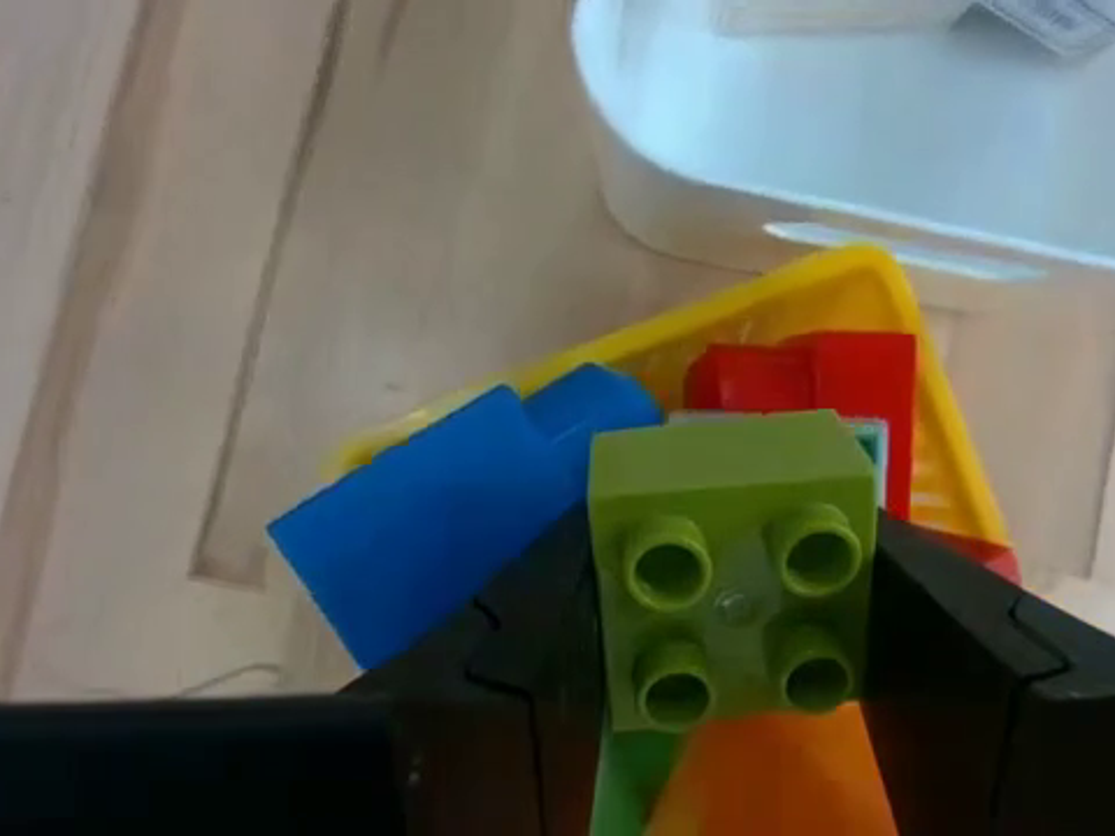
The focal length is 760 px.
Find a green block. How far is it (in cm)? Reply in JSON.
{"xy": [728, 500], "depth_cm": 8.2}
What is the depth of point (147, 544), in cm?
17.9
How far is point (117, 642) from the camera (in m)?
0.178
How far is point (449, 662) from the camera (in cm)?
6.2
